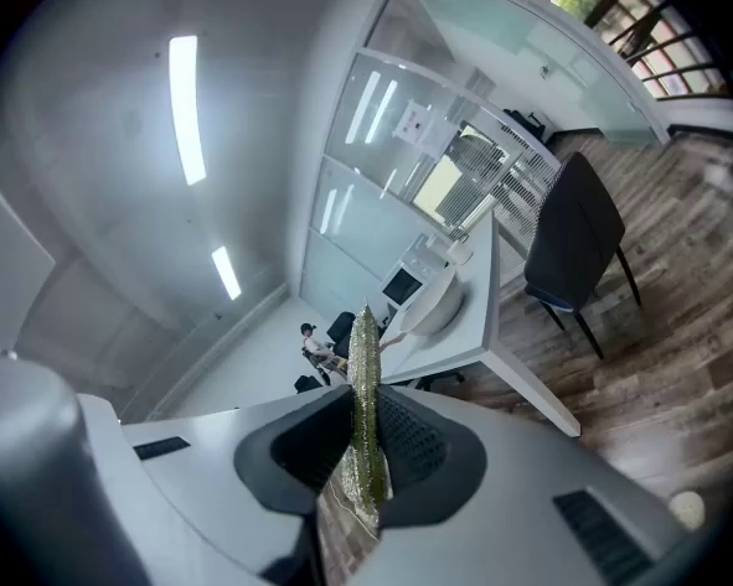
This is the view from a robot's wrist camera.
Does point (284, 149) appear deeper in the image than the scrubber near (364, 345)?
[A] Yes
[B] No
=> A
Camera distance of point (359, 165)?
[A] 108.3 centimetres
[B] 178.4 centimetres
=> B
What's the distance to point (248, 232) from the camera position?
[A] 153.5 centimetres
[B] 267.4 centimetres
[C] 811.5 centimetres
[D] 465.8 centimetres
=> B
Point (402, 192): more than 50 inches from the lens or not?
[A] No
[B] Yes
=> B
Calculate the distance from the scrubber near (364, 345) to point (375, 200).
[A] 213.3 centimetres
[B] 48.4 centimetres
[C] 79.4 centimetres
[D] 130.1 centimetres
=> A
